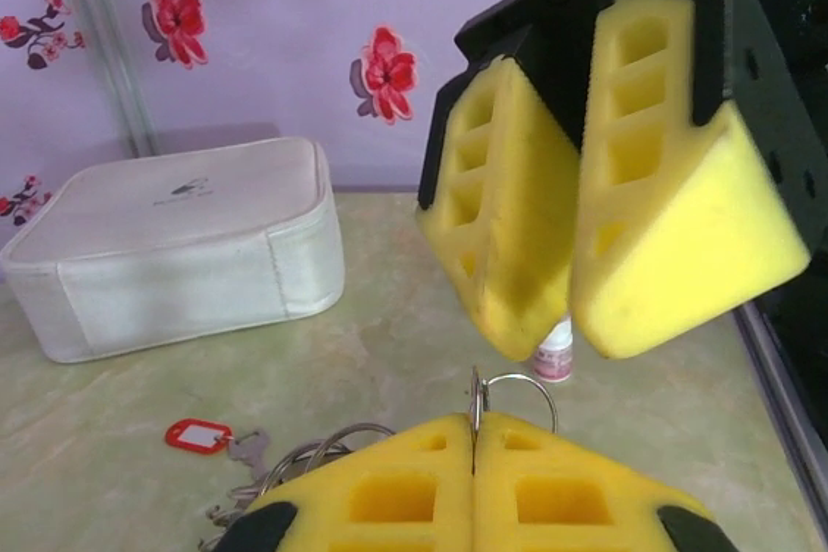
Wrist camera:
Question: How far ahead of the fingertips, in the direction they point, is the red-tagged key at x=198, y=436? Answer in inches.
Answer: 7.6

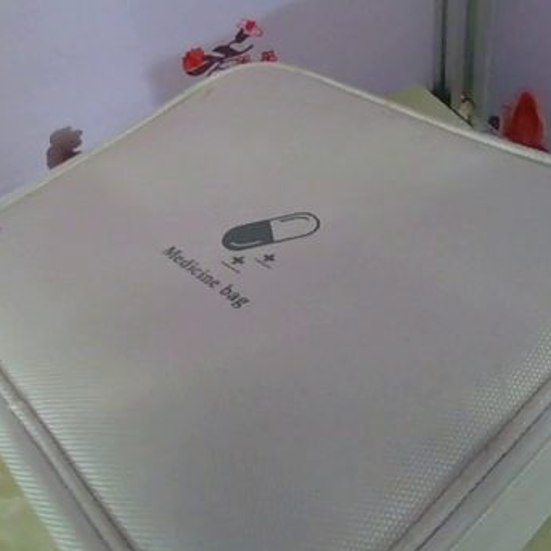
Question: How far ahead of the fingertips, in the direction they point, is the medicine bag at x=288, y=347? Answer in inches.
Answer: 4.4

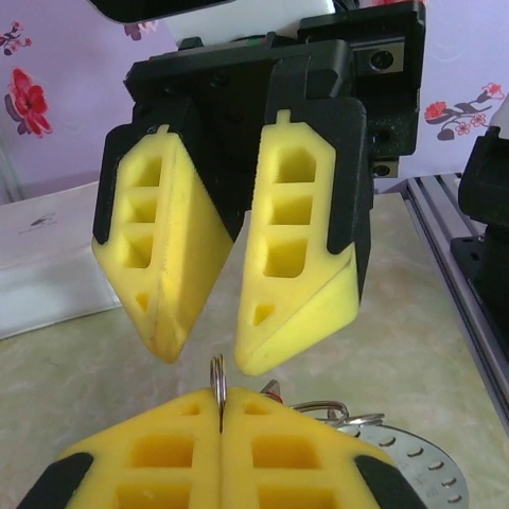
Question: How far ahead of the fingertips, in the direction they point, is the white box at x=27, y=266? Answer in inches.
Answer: 12.7

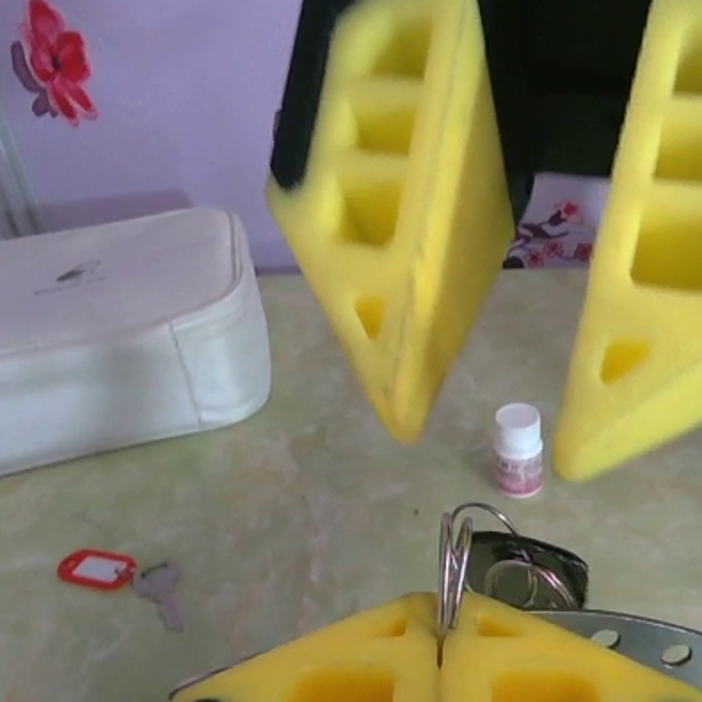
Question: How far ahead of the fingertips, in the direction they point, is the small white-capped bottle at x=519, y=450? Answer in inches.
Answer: 9.9

